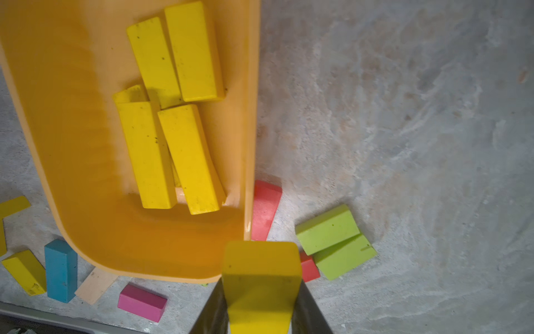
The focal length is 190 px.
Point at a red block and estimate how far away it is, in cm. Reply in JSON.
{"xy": [310, 272], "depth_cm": 21.6}
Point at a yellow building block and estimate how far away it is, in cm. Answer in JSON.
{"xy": [145, 32], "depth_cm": 14.7}
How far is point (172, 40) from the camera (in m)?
0.136
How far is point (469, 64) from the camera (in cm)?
15.7
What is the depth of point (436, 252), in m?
0.212
